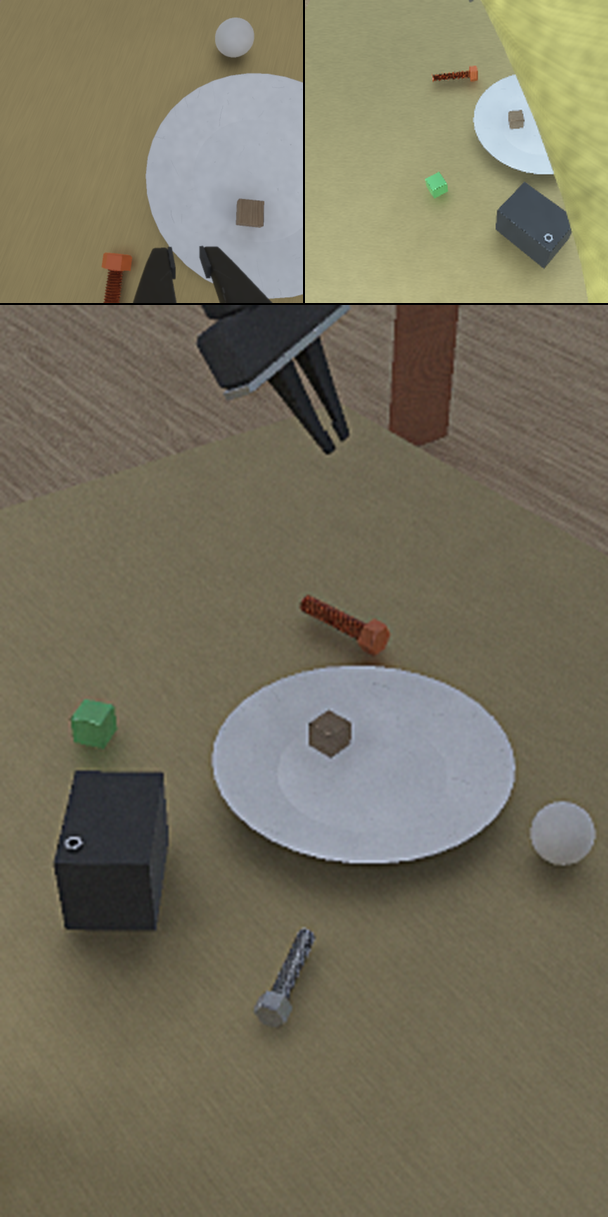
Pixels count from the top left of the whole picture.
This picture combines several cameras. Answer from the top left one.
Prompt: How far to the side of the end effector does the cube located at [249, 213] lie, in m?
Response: Right by 0.084 m

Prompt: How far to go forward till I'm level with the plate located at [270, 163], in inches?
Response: 8.4 in

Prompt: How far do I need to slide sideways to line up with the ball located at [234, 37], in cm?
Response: Right by 8.4 cm

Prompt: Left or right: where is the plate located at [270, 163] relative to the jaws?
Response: Right

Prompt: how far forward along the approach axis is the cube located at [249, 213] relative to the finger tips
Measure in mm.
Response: 174 mm

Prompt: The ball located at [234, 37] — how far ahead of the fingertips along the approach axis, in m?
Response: 0.250 m

